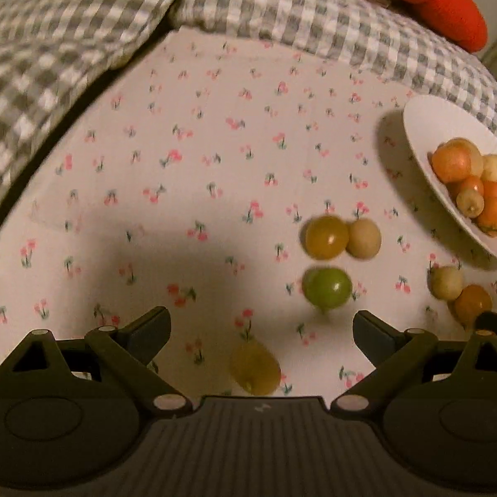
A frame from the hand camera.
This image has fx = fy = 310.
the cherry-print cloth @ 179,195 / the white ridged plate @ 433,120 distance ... 274 millimeters
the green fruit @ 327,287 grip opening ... 31 millimeters
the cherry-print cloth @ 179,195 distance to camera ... 212 millimeters
